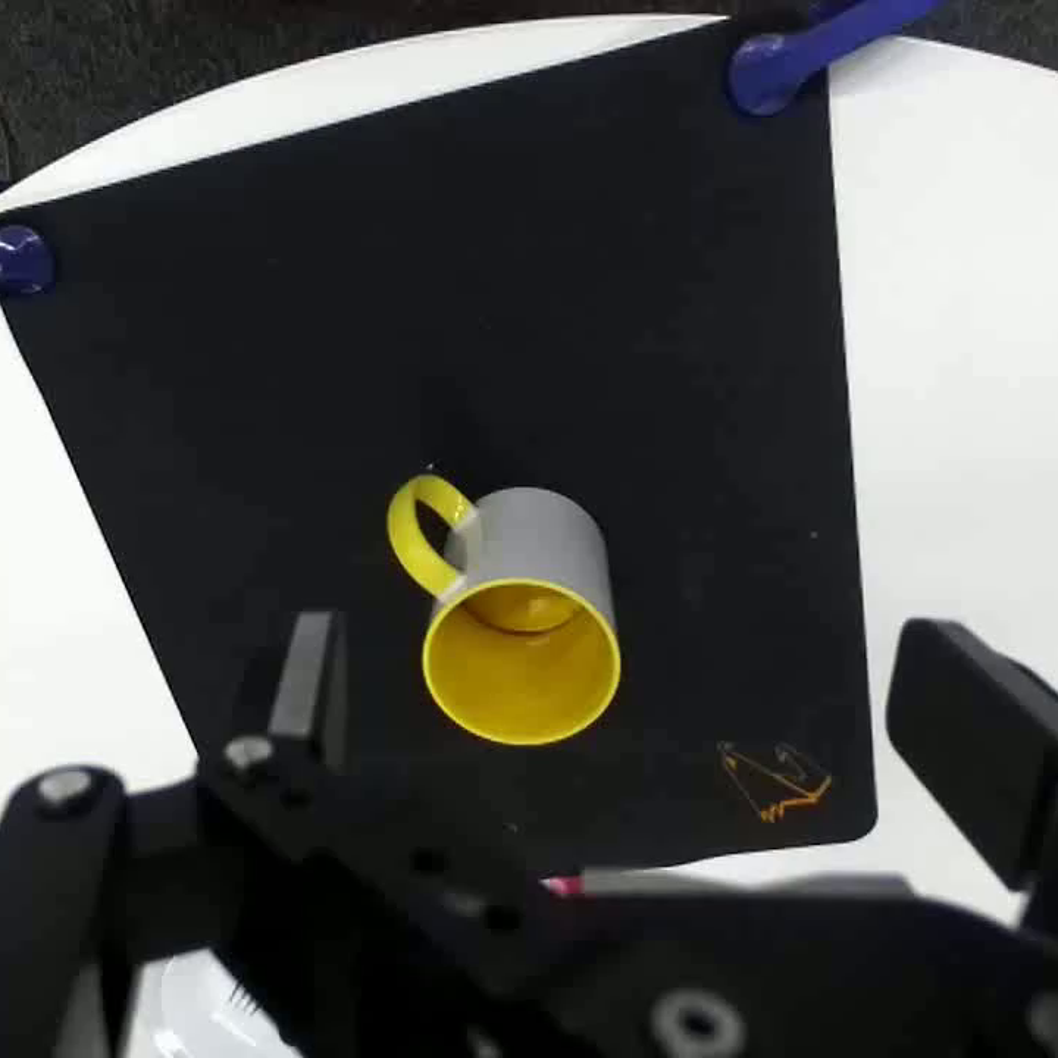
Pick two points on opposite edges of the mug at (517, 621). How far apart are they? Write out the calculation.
Real size ~ 11.7 cm
Opposite edges: (485, 496), (548, 743)
Size in pixels = sqrt((548 - 485)**2 + (743 - 496)**2) = 255 px
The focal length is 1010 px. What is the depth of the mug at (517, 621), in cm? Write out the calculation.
Depth = focal length * real size / size in pixels = 1010 * 11.7 / 255 = 46.3 cm
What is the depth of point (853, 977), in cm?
7.7
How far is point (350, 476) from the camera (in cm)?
49.6
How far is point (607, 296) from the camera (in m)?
0.442
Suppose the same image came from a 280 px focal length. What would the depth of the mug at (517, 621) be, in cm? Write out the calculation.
Depth = focal length * real size / size in pixels = 280 * 11.7 / 255 = 12.8 cm
